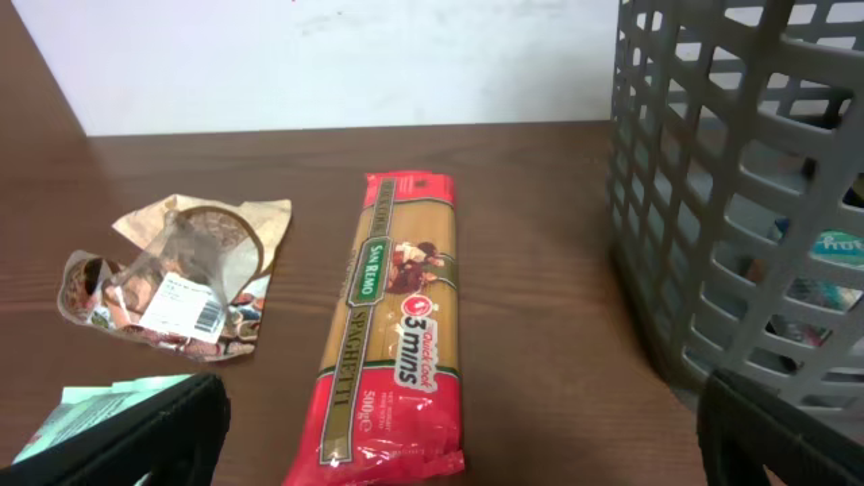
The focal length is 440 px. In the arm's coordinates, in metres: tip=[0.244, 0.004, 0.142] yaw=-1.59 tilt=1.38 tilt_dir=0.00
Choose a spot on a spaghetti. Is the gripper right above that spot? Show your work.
Spaghetti: at (398, 343)
Spot straight below the gripper: below the image
Gap right in the image: about -0.029 m
Gap up in the image: about 0.121 m
Image right, in the arm's axes = (cos(yaw), sin(yaw)) = (cos(-1.59), sin(-1.59)) = (-0.019, -1.000)
Image up, in the arm's axes = (-sin(yaw), cos(yaw)) = (1.000, -0.019)
Move = gap right * image right + gap up * image up = -0.029 * (-0.019, -1.000) + 0.121 * (1.000, -0.019) = (0.122, 0.027) m
Goal = tip + move = (0.244, 0.004) + (0.122, 0.027) = (0.366, 0.031) m
Distance to move = sqrt(0.122^2 + 0.027^2) = 0.125 m
Lined up (within 0.02 m)? 0.125 >= 0.02, so no
